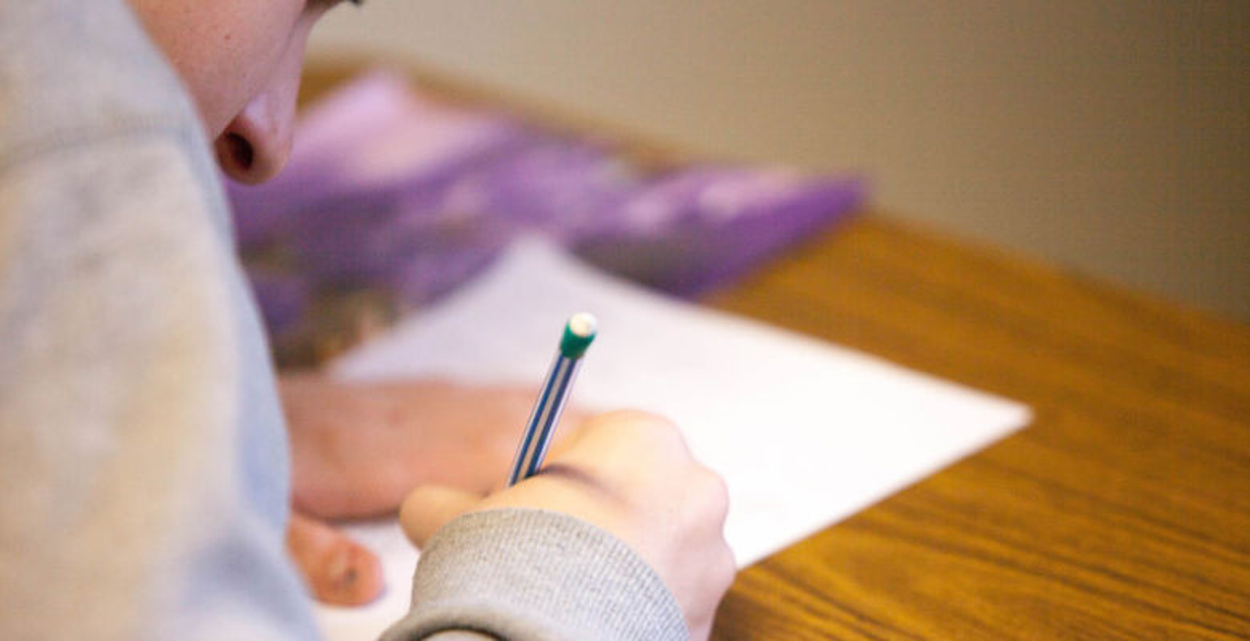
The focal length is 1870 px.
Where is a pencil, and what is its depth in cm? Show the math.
Position in the image: (553, 396)
Opposite edges: (510, 486), (587, 314)
Size in the image = √((587 − 510)² + (486 − 314)²) = 188 px
Actual size ≈ 5.5 cm
Depth = focal length × actual size / size in the image = 1870 × 5.5 / 188 = 54.7 cm
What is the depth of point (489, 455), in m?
0.658
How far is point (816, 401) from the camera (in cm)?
69.9
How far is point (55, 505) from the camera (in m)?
0.442
